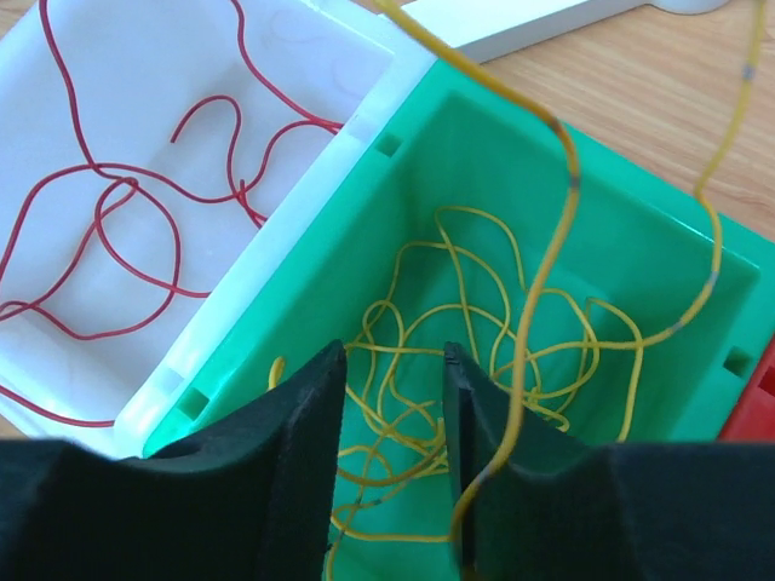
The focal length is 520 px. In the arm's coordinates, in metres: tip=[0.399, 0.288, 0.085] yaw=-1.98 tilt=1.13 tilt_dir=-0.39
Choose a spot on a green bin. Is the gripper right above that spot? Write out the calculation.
Green bin: pixel (635, 183)
Going straight down, the gripper lands at: (407, 377)
Offset right in the picture ≈ 0.069 m
Offset up in the picture ≈ 0.047 m
Picture right, in the arm's axes = (cos(yaw), sin(yaw)) = (cos(-1.98), sin(-1.98)) = (-0.398, -0.917)
Picture up, in the arm's axes = (-sin(yaw), cos(yaw)) = (0.917, -0.398)
Move = offset right × picture right + offset up × picture up = 0.069 × (-0.398, -0.917) + 0.047 × (0.917, -0.398) = (0.016, -0.082) m
New position = tip + move = (0.399, 0.288) + (0.016, -0.082) = (0.415, 0.206) m
Length of the move = √(0.016² + (-0.082)²) = 0.084 m
Lined up (within 0.02 m)? 0.084 ≥ 0.02, so no
